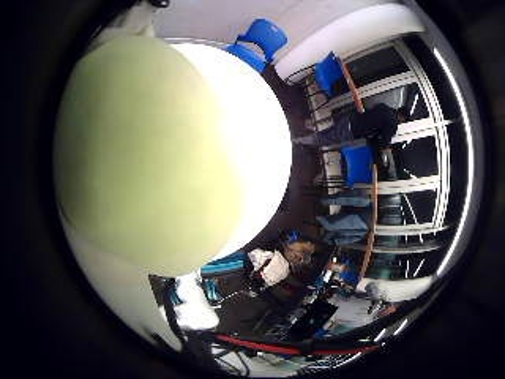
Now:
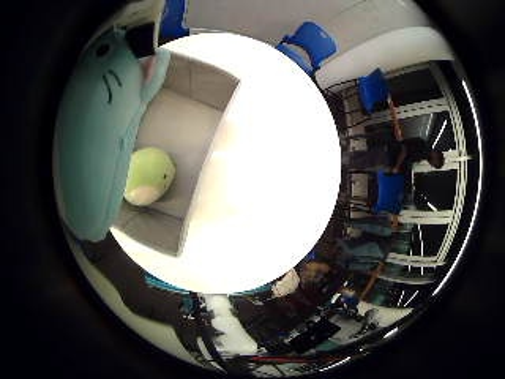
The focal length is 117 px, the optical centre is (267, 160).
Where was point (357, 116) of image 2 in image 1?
[319, 98]
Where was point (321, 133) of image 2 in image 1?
[262, 110]
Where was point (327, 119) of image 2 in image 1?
[269, 98]
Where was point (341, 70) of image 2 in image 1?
[298, 58]
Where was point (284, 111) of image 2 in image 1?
[223, 95]
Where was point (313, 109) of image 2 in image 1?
[252, 91]
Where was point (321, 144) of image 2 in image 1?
[262, 119]
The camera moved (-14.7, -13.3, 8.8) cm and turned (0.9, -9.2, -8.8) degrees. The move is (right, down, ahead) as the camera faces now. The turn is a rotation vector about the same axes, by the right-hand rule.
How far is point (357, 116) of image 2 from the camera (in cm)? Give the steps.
In image 1: (319, 98)
Lens distortion: too large to triangulate
Depth by eye ≈ 217.8 cm
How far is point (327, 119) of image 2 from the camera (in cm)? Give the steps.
In image 1: (269, 98)
Lens distortion: too large to triangulate
Depth by eye ≈ 57.3 cm
